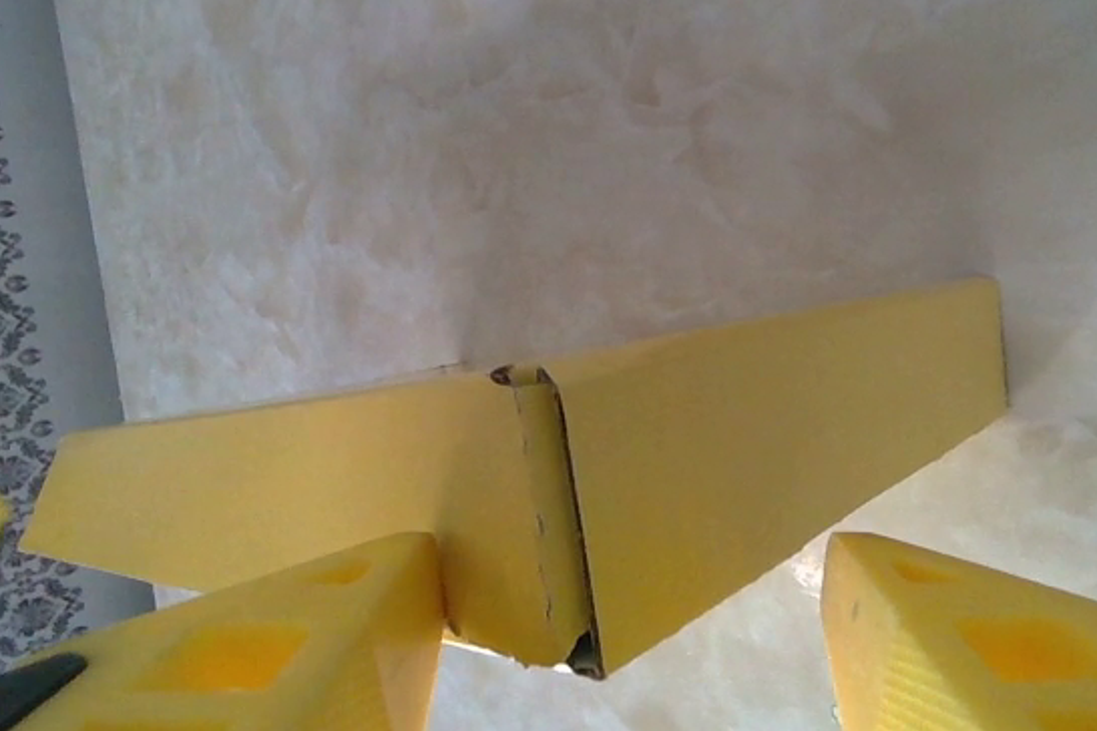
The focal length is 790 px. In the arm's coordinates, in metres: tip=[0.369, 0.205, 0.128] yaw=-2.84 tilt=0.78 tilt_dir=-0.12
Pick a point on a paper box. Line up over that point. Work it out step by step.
Paper box: pixel (772, 424)
Where the gripper would land: (636, 572)
Gap right in the picture ~ 0.003 m
Gap up in the picture ~ 0.013 m
Picture right, in the arm's axes = (cos(yaw), sin(yaw)) = (cos(-2.84), sin(-2.84)) = (-0.955, -0.297)
Picture up, in the arm's axes = (-sin(yaw), cos(yaw)) = (0.297, -0.955)
Move = gap right * picture right + gap up * picture up = 0.003 * (-0.955, -0.297) + 0.013 * (0.297, -0.955) = (0.001, -0.013) m
Goal = tip + move = (0.369, 0.205) + (0.001, -0.013) = (0.370, 0.192) m
Length of the move = sqrt(0.001**2 + (-0.013)**2) = 0.013 m
Already lined up (within 0.02 m)? 0.013 < 0.02, so yes
